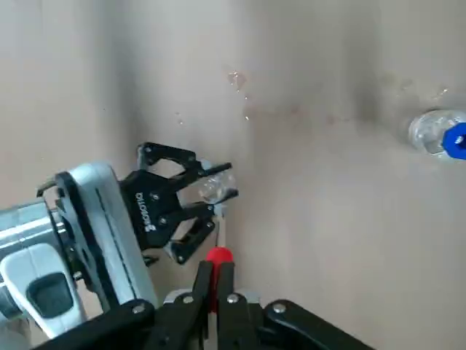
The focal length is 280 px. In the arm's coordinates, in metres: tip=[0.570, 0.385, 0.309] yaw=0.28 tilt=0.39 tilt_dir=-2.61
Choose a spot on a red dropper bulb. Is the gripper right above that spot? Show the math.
Red dropper bulb: pixel (218, 255)
Going straight down, the gripper lands at: (304, 171)
Gap right in the picture: about 0.000 m
Gap up in the picture: about 0.011 m (as if seen from straight overhead; perspective puts the point's pixel below the landing spot)
Picture right, in the arm's axes = (cos(yaw), sin(yaw)) = (cos(0.28), sin(0.28)) = (0.961, 0.276)
Picture up, in the arm's axes = (-sin(yaw), cos(yaw)) = (-0.276, 0.961)
Move = gap right * picture right + gap up * picture up = 0.000 * (0.961, 0.276) + 0.011 * (-0.276, 0.961) = (-0.003, 0.011) m
New position = tip + move = (0.570, 0.385) + (-0.003, 0.011) = (0.567, 0.396) m
Length of the move = sqrt((-0.003)^2 + 0.011^2) = 0.011 m
Lined up (within 0.02 m)? 0.011 < 0.02, so yes
